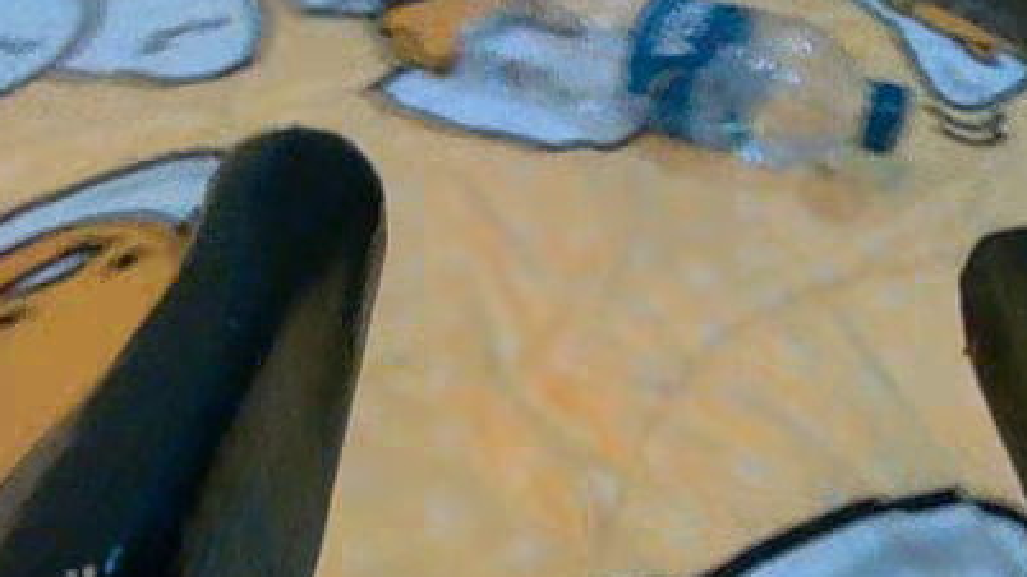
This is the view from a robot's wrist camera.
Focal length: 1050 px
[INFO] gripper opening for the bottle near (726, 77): 6 cm.
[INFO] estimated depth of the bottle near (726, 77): 43 cm.
